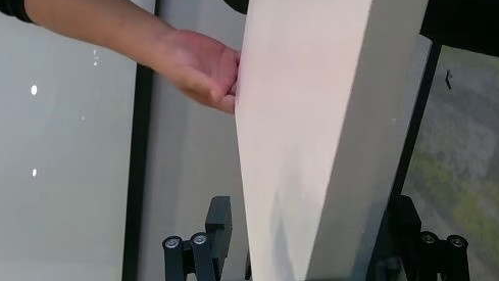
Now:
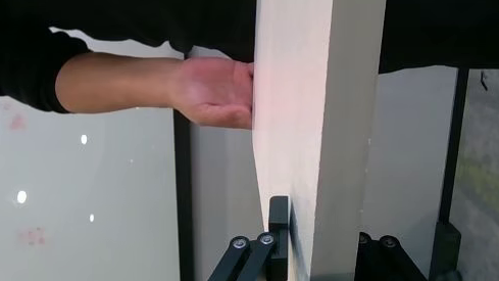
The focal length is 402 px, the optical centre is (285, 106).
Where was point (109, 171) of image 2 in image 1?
[60, 124]
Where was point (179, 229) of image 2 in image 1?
[128, 192]
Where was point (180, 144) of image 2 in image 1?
[139, 105]
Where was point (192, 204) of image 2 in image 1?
[145, 168]
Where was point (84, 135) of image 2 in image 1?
[35, 85]
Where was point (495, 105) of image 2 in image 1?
[455, 104]
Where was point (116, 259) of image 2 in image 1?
[58, 216]
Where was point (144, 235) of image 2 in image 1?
[91, 195]
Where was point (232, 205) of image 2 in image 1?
[186, 174]
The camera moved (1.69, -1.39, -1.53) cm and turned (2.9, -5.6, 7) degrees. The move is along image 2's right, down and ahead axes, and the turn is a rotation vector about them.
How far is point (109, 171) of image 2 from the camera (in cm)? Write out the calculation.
Same point in image 1: (60, 124)
Lens distortion: small
With the camera's turn undone = (60, 124) rotated by (-2.9, 5.6, -7) degrees = (113, 167)
Shift in x = 113 - 109 = 4 px, too small to triangulate
Estimated depth ≈ 140.4 cm
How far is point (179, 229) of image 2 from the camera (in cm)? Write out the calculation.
Same point in image 1: (128, 192)
Lens distortion: small
With the camera's turn undone = (128, 192) rotated by (-2.9, 5.6, -7) degrees = (182, 226)
Shift in x = 182 - 179 = 3 px, too small to triangulate
Estimated depth ≈ 147.7 cm
